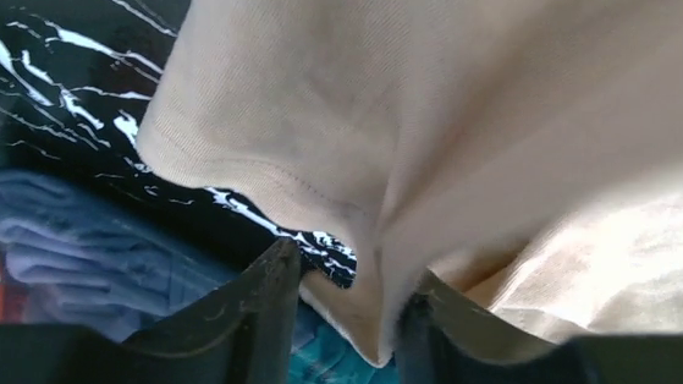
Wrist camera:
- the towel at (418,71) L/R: right
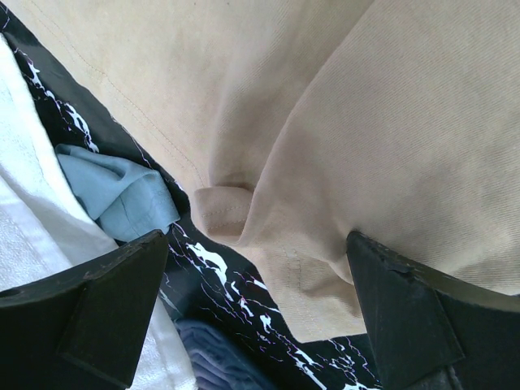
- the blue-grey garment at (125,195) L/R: left
